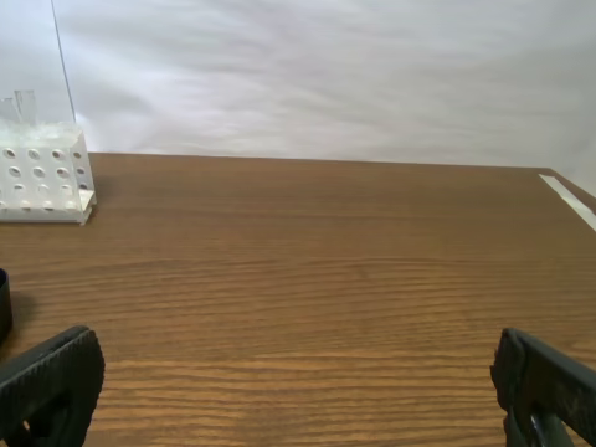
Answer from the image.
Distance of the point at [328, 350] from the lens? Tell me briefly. The distance from the camera to the point at [328, 350] is 318 mm.
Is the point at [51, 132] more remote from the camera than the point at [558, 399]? yes
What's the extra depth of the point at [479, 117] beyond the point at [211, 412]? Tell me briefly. Depth-wise, the point at [479, 117] exceeds the point at [211, 412] by 375 mm.
